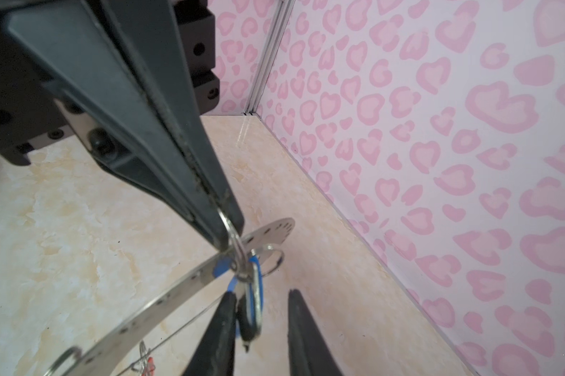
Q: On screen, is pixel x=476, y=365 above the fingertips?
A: No.
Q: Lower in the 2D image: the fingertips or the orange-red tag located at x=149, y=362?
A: The orange-red tag located at x=149, y=362.
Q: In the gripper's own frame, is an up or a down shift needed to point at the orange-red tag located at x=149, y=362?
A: Down.
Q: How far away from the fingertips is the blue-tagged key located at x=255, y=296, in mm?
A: 15 millimeters.
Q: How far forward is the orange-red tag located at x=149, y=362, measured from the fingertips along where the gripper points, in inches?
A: 4.2 inches.
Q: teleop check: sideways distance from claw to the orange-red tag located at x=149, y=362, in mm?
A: Left 139 millimeters.
